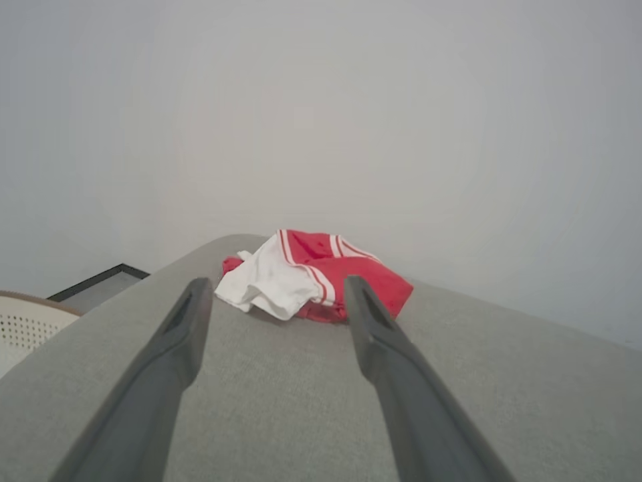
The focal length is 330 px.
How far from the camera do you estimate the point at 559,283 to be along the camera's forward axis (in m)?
0.73

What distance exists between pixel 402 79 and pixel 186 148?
535 millimetres

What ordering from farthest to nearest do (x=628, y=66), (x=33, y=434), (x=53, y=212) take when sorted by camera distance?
(x=53, y=212) → (x=628, y=66) → (x=33, y=434)

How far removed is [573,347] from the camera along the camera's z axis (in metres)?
0.47

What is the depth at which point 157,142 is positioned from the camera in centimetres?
82.2

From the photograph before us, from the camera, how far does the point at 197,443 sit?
0.778ft

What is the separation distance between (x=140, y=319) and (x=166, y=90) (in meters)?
0.66

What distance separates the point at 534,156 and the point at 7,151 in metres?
1.05

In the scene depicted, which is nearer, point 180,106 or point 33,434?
point 33,434

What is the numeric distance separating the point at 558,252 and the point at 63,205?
113.9 cm

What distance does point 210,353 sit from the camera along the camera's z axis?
0.31 meters

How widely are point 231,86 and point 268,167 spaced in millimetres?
202

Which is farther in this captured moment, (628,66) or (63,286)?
(63,286)

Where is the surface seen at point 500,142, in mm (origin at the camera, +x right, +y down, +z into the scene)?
(342, -189, 662)

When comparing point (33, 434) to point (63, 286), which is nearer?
point (33, 434)

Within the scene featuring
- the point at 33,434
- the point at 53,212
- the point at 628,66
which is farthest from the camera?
the point at 53,212

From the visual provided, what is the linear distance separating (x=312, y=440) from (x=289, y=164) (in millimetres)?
611

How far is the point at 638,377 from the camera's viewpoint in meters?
0.44

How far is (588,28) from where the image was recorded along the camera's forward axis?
571 millimetres

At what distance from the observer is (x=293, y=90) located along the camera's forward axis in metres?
0.70

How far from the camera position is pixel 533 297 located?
0.75 meters

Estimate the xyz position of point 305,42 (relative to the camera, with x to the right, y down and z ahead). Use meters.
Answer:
(-0.033, -0.410, 0.661)

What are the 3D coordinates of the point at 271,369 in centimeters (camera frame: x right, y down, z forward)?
(-4.7, 12.0, 30.7)
